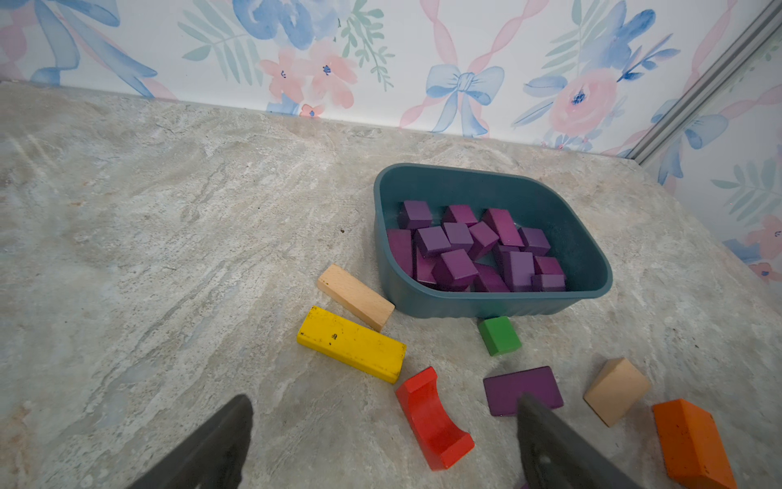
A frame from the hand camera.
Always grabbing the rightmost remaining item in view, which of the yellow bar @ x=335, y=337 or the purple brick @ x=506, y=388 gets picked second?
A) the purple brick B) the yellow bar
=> B)
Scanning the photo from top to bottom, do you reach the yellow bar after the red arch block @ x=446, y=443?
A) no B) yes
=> A)
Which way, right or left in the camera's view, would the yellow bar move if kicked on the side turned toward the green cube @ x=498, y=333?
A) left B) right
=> A)
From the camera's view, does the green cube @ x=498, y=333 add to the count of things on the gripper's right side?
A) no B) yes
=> B)
